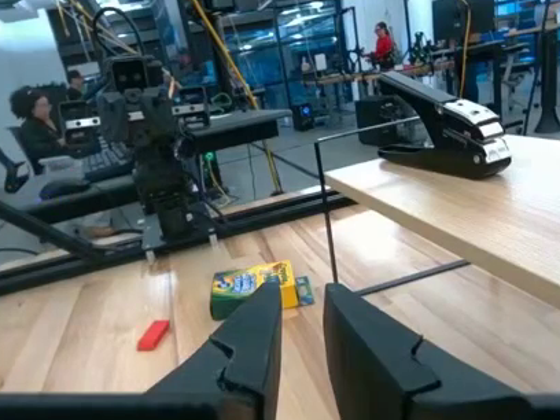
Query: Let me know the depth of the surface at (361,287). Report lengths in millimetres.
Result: 518 mm
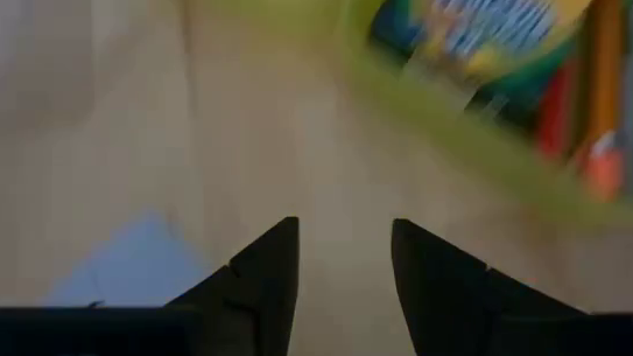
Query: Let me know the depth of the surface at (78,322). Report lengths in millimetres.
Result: 34 mm
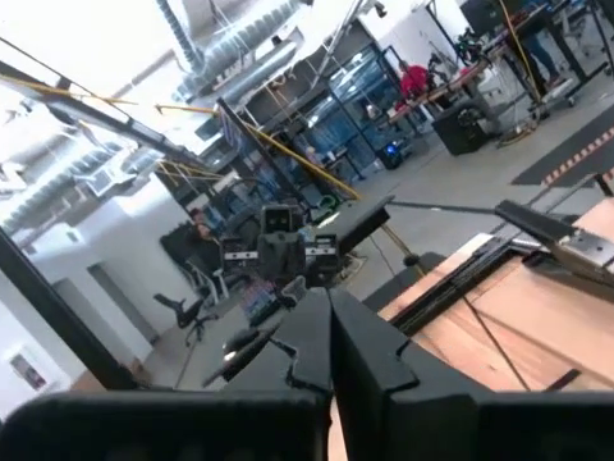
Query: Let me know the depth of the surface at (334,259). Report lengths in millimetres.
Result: 665 mm
